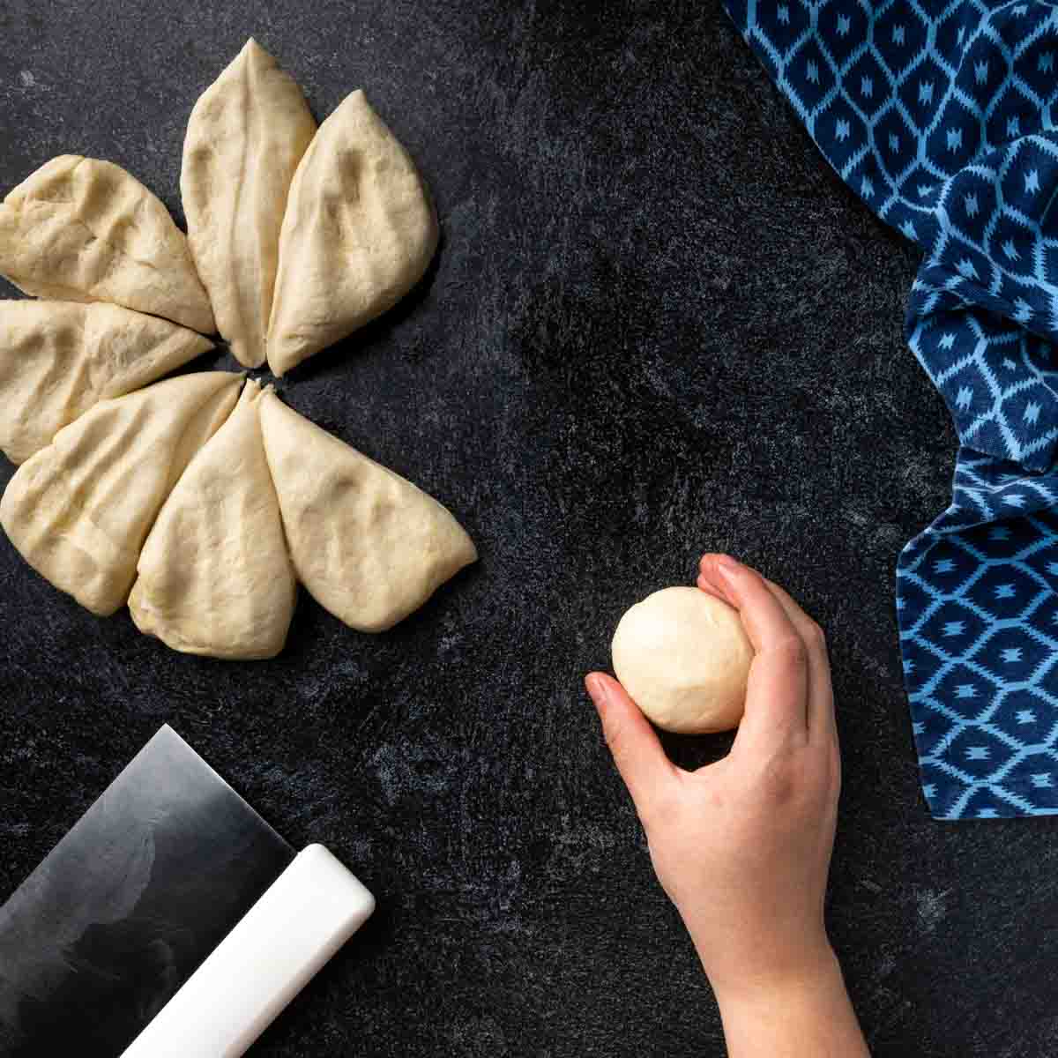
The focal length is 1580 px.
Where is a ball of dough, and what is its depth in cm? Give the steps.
Location: (683, 660)
Endpoints: (645, 598), (726, 729)
Size in pixels = √((726 - 645)² + (729 - 598)²) = 154 px
Physical size ≈ 5.8 cm
Depth = focal length · physical size / size in pixels = 1580 · 5.8 / 154 = 59.5 cm
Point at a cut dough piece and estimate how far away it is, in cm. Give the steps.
Location: (243, 189)
Endpoints: (237, 358), (253, 40)
Size in pixels = √((253 - 237)² + (358 - 40)²) = 318 px
Physical size ≈ 12.3 cm
Depth = focal length · physical size / size in pixels = 1580 · 12.3 / 318 = 61.1 cm
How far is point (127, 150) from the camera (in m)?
0.632
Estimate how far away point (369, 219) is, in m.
0.611
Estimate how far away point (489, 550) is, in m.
0.631
